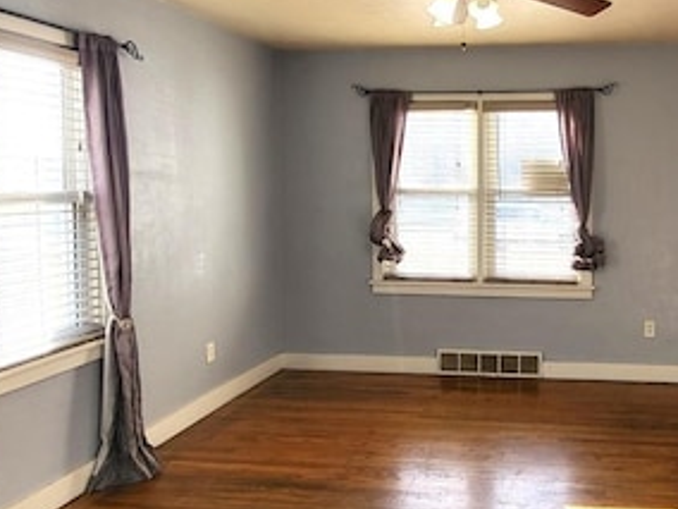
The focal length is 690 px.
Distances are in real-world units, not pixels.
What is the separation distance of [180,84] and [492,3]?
93.1 inches

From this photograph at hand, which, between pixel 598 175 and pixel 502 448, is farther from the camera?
pixel 598 175

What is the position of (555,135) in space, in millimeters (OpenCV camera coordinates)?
(1643, -911, 4986)

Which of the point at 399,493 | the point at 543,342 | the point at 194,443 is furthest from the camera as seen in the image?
the point at 543,342

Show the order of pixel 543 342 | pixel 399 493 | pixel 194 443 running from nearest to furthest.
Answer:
pixel 399 493, pixel 194 443, pixel 543 342

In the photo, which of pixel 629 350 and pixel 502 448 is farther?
pixel 629 350

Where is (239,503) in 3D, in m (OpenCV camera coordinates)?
(-0.42, 1.16, 3.51)

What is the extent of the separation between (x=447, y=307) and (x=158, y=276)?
2153 millimetres

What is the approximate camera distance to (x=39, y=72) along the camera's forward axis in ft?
11.3

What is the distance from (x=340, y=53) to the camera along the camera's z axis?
5423 millimetres

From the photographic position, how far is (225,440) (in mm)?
4345

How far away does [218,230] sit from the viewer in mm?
4923

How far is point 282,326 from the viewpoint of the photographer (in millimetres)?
5820

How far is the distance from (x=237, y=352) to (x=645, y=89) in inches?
139

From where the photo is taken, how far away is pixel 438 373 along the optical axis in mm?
5408

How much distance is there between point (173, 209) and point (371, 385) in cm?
192

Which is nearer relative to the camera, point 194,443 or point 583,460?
point 583,460

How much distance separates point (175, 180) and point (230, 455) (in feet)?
5.34

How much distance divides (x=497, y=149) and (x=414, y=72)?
2.87ft

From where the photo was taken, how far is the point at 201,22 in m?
4.57

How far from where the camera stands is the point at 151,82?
416 centimetres

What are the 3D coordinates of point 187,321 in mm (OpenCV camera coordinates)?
(-874, 397, 4605)

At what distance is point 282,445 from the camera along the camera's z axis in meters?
4.19
